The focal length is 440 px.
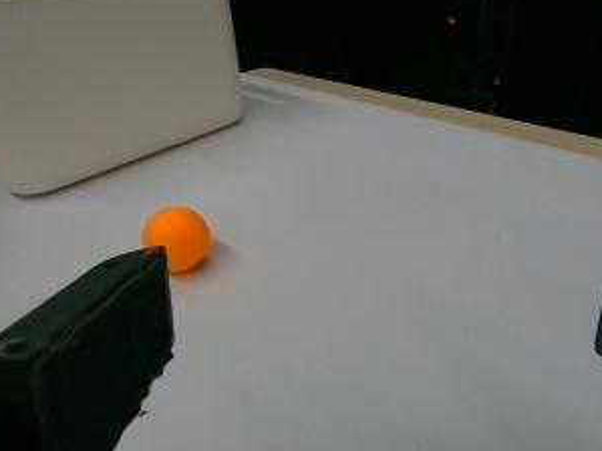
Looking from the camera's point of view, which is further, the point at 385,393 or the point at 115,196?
the point at 115,196

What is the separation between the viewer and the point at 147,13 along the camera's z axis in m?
0.383

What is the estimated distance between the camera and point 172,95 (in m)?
0.425

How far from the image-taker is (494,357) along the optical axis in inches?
7.64

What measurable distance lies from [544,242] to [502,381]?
0.112 metres

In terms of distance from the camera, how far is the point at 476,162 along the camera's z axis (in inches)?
14.13

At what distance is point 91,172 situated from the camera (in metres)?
0.402

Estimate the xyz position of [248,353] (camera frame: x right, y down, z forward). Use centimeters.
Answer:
(-2.5, 6.4, 22.0)

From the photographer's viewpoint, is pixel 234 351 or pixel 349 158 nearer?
pixel 234 351

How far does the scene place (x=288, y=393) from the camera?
197mm

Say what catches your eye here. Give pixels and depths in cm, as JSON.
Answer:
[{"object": "ball", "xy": [178, 236], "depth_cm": 26.3}, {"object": "bin", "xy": [85, 79], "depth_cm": 37.0}]

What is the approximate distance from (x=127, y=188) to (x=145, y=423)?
24.3 centimetres

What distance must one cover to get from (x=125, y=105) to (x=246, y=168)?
118 mm

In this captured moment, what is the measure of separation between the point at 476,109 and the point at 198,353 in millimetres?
1651

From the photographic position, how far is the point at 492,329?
0.208m

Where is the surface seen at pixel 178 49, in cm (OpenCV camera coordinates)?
(-11.1, -16.1, 41.2)

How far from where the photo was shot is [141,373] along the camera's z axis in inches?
3.04
